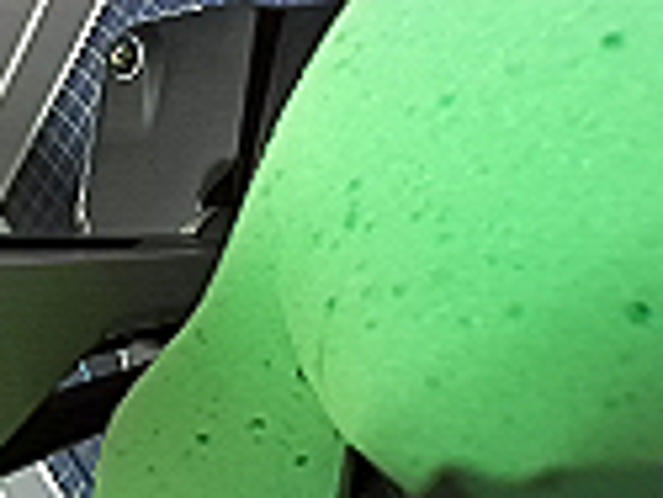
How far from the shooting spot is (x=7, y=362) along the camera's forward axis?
13.8 centimetres

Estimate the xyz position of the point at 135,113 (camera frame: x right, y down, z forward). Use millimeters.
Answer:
(-244, -168, 562)

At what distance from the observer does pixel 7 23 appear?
0.895 metres

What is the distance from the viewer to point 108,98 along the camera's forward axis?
1.901ft

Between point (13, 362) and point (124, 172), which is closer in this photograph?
point (13, 362)

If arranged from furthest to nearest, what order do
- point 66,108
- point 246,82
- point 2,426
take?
1. point 66,108
2. point 246,82
3. point 2,426

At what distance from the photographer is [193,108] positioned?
0.531 metres

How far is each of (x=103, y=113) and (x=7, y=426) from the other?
1.756ft

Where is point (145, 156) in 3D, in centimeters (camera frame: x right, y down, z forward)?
(-22.6, -11.3, 55.2)

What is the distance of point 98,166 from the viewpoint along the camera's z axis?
1.906ft

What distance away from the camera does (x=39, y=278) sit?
144mm

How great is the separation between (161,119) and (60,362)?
17.85 inches

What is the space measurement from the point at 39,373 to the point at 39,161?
1105 mm

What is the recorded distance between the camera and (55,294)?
0.490 feet

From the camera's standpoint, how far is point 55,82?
1031mm

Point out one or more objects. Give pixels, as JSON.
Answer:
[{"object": "sponge", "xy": [511, 225]}]

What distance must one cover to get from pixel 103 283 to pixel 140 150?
439 mm

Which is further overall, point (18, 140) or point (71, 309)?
point (18, 140)
